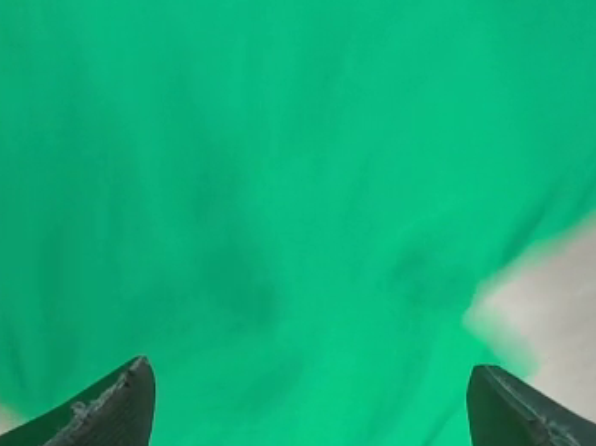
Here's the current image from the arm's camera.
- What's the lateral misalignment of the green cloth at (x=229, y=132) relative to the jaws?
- Left by 3.9 centimeters.
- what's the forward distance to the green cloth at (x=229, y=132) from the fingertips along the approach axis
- 15.9 centimeters.
